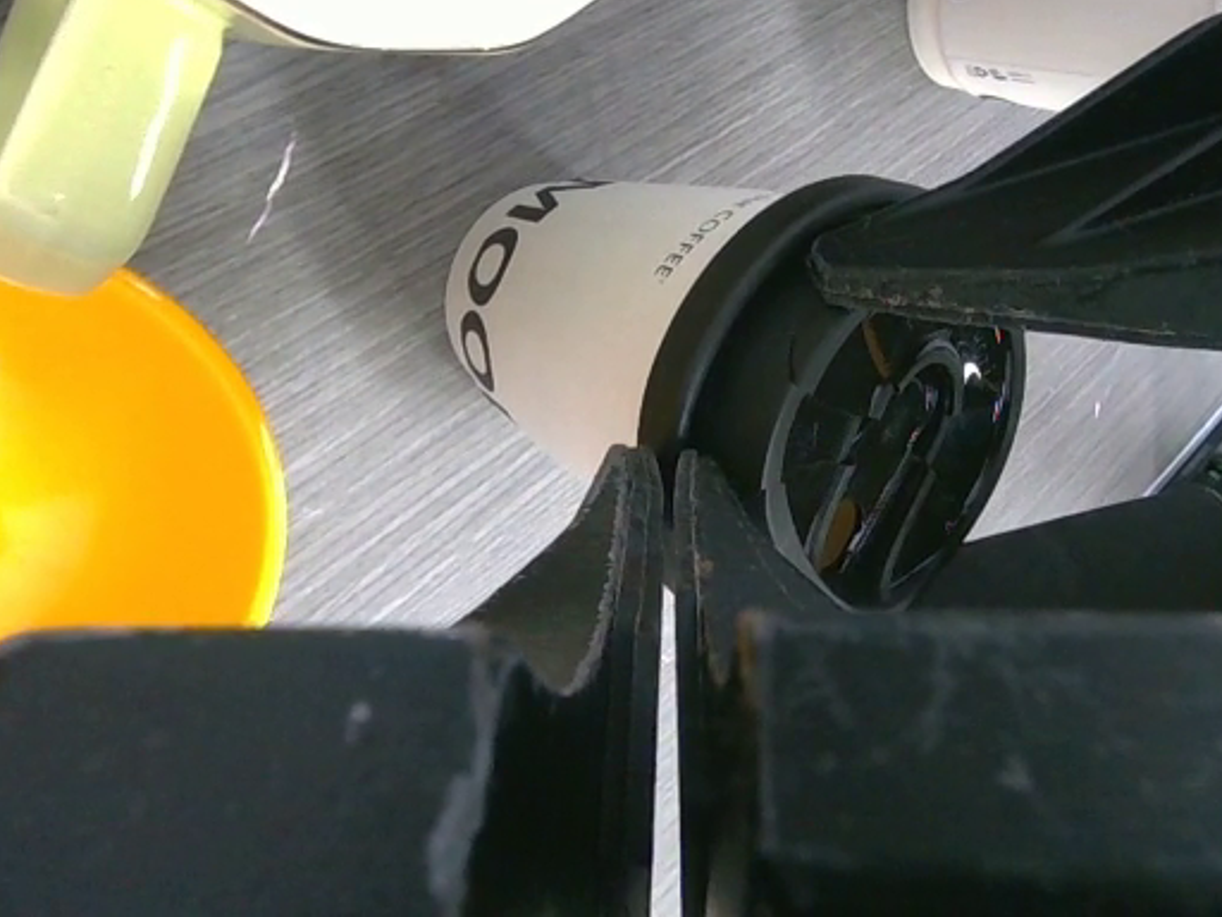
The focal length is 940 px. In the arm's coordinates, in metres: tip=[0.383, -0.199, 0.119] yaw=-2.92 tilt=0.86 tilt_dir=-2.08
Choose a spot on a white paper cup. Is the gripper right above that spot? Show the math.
White paper cup: pixel (576, 321)
Spot straight below the gripper: (565, 414)
Offset right in the image ~ 0.007 m
Offset up in the image ~ 0.016 m
Image right, in the arm's axes = (cos(yaw), sin(yaw)) = (cos(-2.92), sin(-2.92)) = (-0.976, -0.220)
Image up, in the arm's axes = (-sin(yaw), cos(yaw)) = (0.220, -0.976)
Move = offset right * image right + offset up * image up = 0.007 * (-0.976, -0.220) + 0.016 * (0.220, -0.976) = (-0.003, -0.017) m
Target = tip + move = (0.383, -0.199) + (-0.003, -0.017) = (0.380, -0.216) m
Length of the move = sqrt((-0.003)**2 + (-0.017)**2) = 0.017 m
Lined up (within 0.02 m)? 0.017 < 0.02, so yes
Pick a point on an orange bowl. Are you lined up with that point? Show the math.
Orange bowl: pixel (72, 440)
Spot straight below the gripper: (565, 414)
Offset right in the image ~ -0.072 m
Offset up in the image ~ -0.003 m
Image right, in the arm's axes = (cos(yaw), sin(yaw)) = (cos(-2.92), sin(-2.92)) = (-0.976, -0.220)
Image up, in the arm's axes = (-sin(yaw), cos(yaw)) = (0.220, -0.976)
Move = offset right * image right + offset up * image up = -0.072 * (-0.976, -0.220) + (-0.003) * (0.220, -0.976) = (0.070, 0.019) m
Target = tip + move = (0.383, -0.199) + (0.070, 0.019) = (0.453, -0.180) m
Length of the move = sqrt(0.070**2 + 0.019**2) = 0.073 m
Lined up (within 0.02 m)? 0.073 >= 0.02, so no
